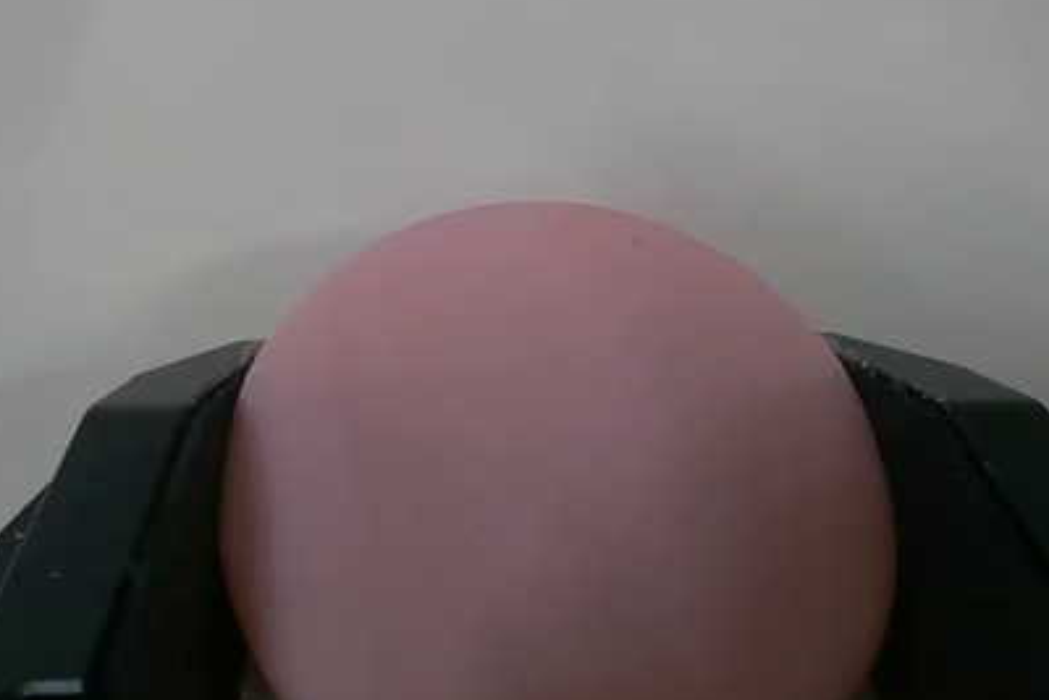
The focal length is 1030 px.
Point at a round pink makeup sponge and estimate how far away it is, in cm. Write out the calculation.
Location: (557, 509)
Edges: (233, 451), (886, 615)
Size in pixels = √((886 − 233)² + (615 − 451)²) = 673 px
Real size ≈ 5.1 cm
Depth = focal length × real size ÷ size in pixels = 1030 × 5.1 ÷ 673 = 7.8 cm
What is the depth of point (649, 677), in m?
0.070
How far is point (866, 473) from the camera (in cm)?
8.1
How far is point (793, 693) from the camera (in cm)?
7.1
